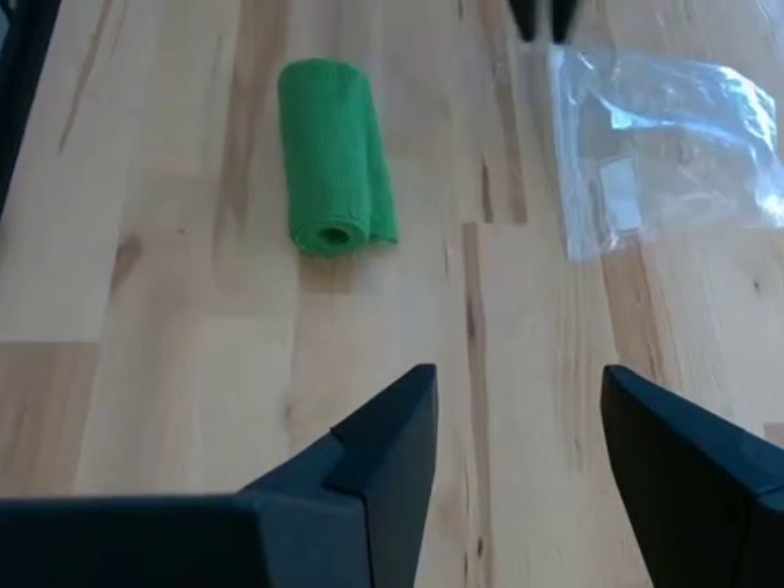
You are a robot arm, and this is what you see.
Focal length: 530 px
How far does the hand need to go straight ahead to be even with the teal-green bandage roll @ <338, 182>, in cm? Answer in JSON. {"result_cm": 17.1}
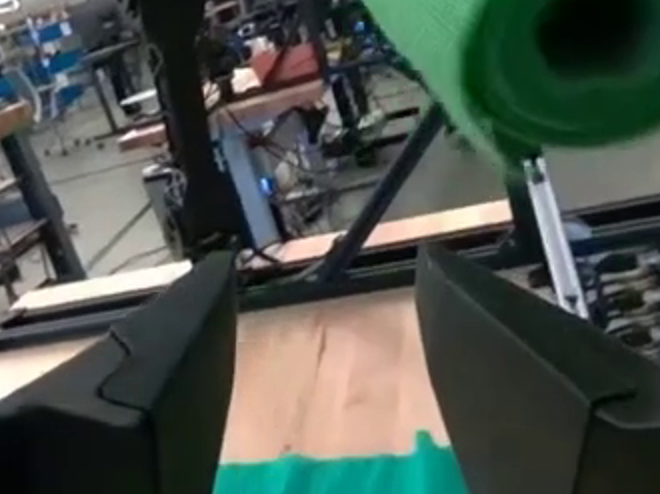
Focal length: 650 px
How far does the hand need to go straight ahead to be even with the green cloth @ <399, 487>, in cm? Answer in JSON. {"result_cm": 24.3}
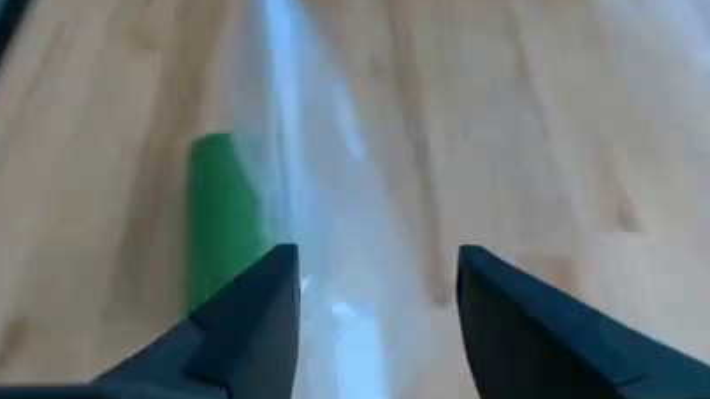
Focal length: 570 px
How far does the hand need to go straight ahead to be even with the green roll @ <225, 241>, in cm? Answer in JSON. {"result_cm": 14.2}
